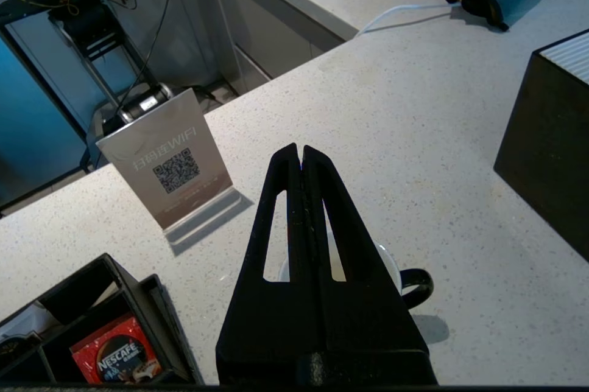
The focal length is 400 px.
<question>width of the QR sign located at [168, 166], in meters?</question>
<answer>Around 0.044 m, I'd say.</answer>
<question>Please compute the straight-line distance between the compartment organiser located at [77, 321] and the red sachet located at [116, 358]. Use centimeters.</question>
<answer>They're about 4.7 cm apart.</answer>
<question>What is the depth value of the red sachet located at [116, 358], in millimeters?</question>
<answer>Roughly 341 mm.</answer>
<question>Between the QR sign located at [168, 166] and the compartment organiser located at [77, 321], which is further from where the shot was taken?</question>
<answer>I think the QR sign.</answer>
